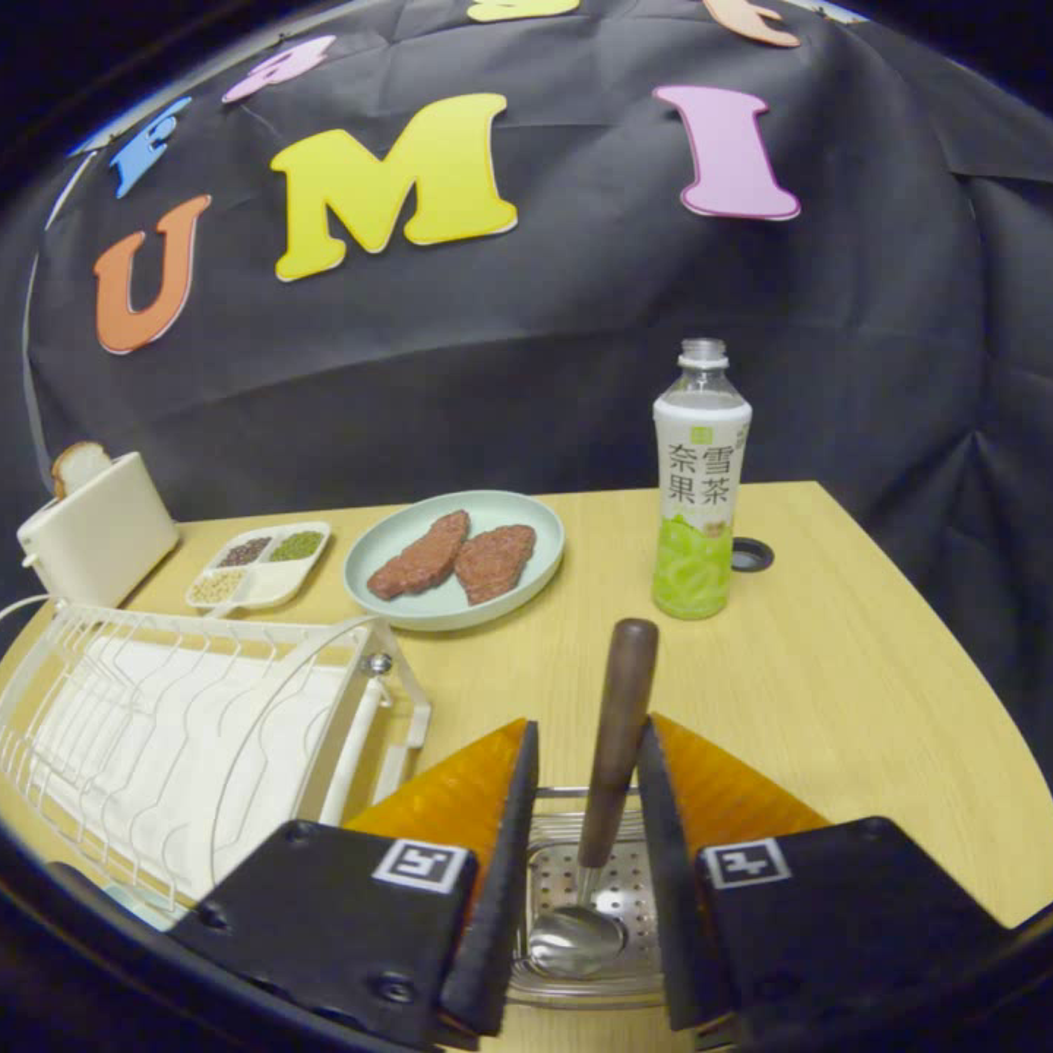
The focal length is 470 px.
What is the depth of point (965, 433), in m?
0.562
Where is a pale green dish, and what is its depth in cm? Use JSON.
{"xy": [443, 597], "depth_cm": 37.7}
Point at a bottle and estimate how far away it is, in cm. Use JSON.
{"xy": [704, 414], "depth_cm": 25.3}
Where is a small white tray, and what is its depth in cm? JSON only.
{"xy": [268, 579], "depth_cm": 38.9}
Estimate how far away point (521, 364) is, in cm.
53.8
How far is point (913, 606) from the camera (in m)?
0.330
